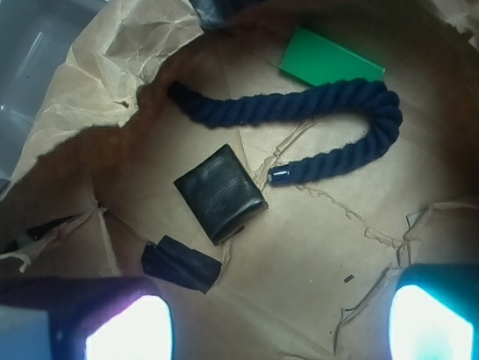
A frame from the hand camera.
the black box located at x=220, y=194_width (mm) = 40
the flat green box located at x=330, y=61 to the black box located at x=220, y=194 straight line (mm) = 105
estimated depth of the flat green box located at x=330, y=61 (mm) = 173
